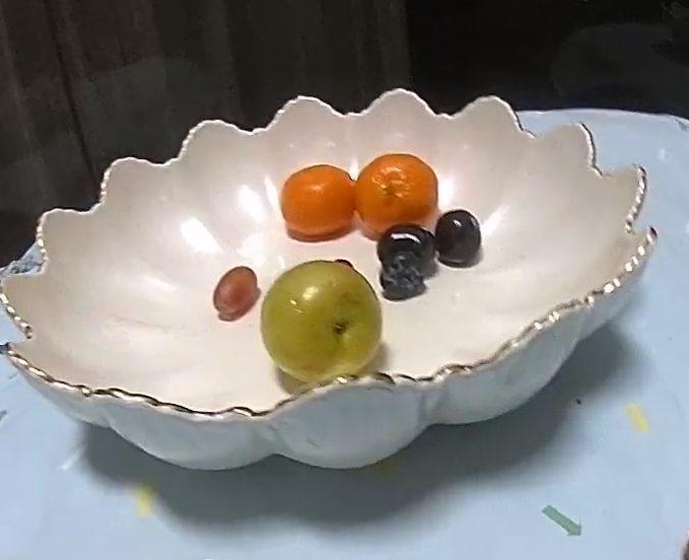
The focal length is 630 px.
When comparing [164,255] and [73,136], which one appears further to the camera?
[73,136]

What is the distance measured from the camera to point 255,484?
221 mm

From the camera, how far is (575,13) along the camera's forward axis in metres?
0.561

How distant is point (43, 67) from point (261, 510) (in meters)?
0.464

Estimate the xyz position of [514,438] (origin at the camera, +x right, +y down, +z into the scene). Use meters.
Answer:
(0.063, 0.058, 0.220)

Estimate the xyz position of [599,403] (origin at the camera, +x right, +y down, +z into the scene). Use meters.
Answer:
(0.100, 0.047, 0.228)

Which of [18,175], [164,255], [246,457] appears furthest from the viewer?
[18,175]

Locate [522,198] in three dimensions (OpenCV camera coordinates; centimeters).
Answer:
(9.4, -4.6, 32.7)

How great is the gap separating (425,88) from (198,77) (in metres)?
0.287

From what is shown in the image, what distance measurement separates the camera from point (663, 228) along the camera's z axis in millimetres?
337

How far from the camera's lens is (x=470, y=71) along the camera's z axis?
2.275 feet

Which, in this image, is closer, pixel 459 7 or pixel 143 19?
pixel 143 19

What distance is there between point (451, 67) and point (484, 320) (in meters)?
0.517

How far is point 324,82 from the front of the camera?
2.384 ft

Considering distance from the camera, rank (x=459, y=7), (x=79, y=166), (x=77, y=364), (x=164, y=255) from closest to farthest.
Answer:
(x=77, y=364) < (x=164, y=255) < (x=79, y=166) < (x=459, y=7)

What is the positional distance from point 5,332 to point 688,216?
41.8 centimetres

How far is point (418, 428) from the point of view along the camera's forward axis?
184 mm

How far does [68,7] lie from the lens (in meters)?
0.486

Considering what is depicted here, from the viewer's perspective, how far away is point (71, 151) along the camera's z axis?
1.771ft

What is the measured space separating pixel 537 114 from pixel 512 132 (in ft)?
0.672

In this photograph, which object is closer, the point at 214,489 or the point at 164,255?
the point at 214,489

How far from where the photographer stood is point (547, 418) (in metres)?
0.227

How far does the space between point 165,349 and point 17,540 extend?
0.372 feet
